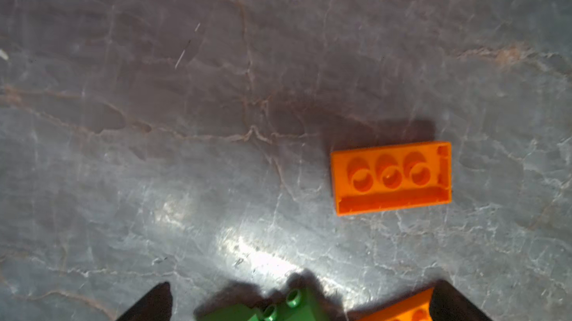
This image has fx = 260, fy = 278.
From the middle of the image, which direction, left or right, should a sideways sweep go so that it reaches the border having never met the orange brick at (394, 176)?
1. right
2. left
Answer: 2
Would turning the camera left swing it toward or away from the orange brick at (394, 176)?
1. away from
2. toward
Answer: 1
